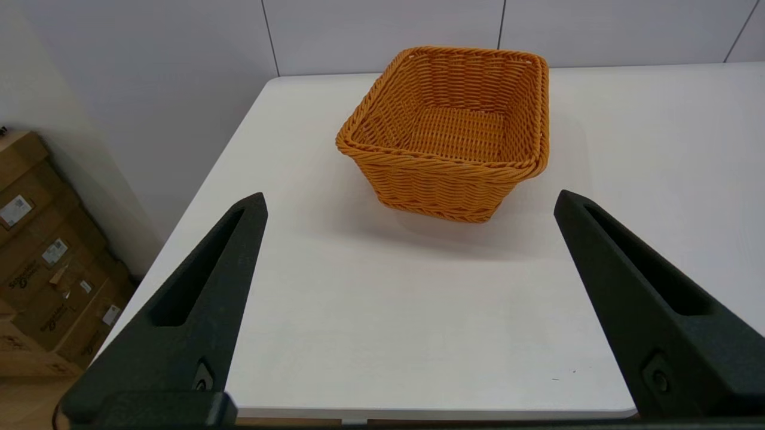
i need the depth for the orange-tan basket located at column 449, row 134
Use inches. About 20.5 in from the camera.
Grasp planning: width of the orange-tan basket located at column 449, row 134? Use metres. roughly 0.195 m
